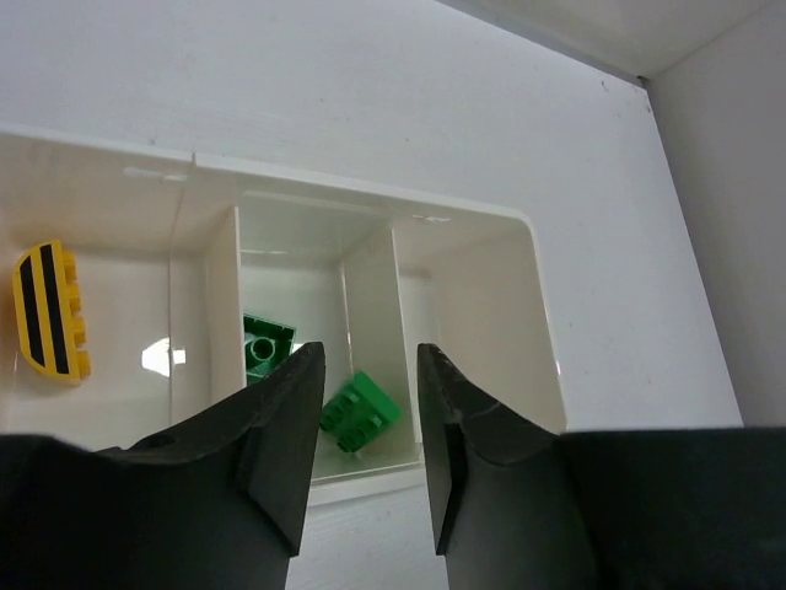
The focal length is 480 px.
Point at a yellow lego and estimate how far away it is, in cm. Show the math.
Position in the image: (47, 300)
Edges: (41, 244), (58, 378)
Apparent size = √((58 - 41)² + (378 - 244)²) = 135 px
Actual size ≈ 6.0 cm
Distance = focal length × actual size / apparent size = 480 × 6.0 / 135 = 21.3 cm
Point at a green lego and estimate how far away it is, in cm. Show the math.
Position in the image: (361, 411)
Edges: (335, 393), (377, 435)
Apparent size = √((377 - 335)² + (435 - 393)²) = 59 px
Actual size ≈ 3.3 cm
Distance = focal length × actual size / apparent size = 480 × 3.3 / 59 = 26.8 cm
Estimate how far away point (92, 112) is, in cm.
26.6
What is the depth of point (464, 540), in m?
0.068
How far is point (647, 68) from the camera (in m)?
0.661
